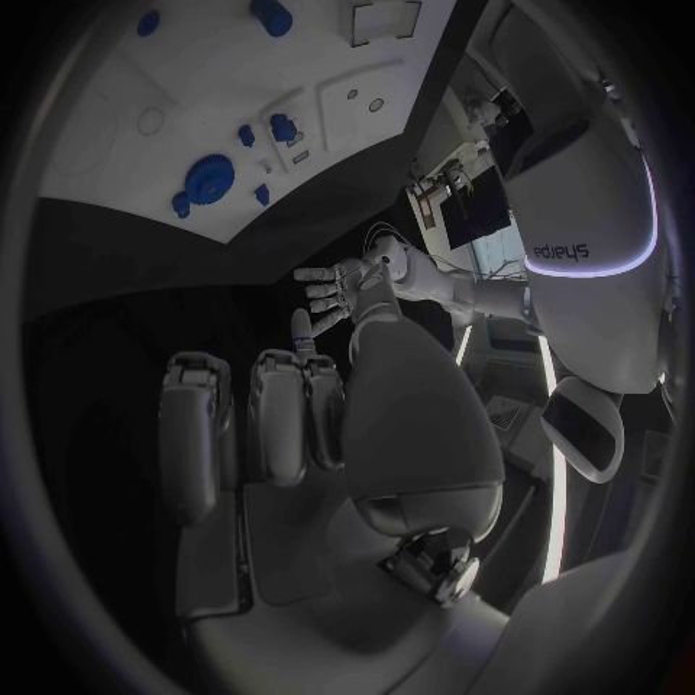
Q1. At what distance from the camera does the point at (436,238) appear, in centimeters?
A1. 295.9

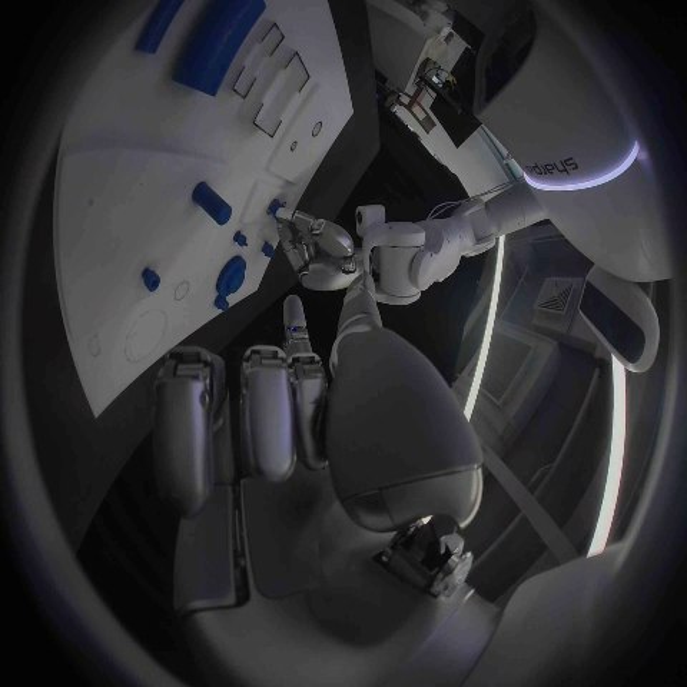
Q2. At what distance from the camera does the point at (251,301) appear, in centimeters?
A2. 46.0

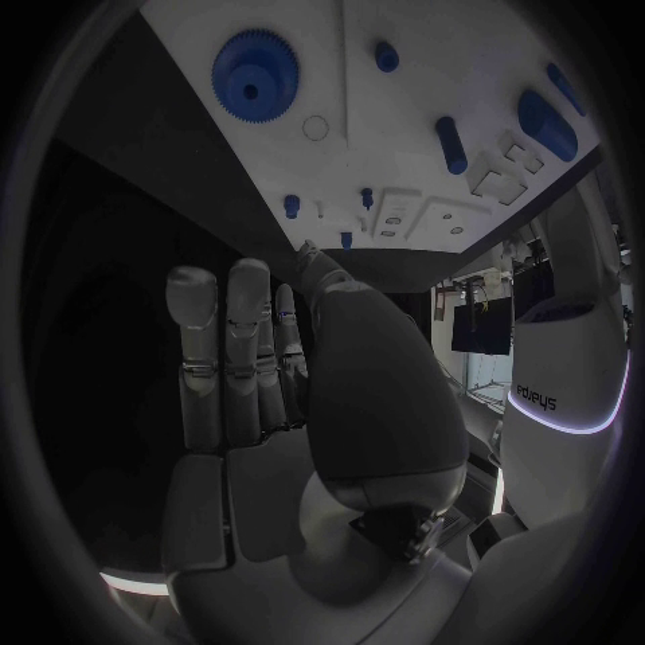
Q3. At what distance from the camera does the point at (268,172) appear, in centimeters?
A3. 17.4

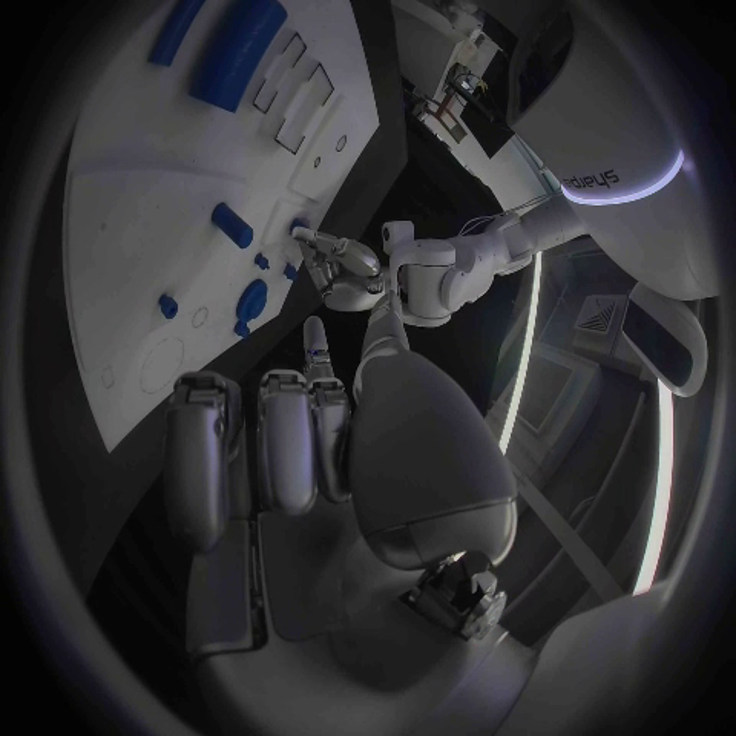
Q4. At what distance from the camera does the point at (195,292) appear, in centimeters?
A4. 15.2

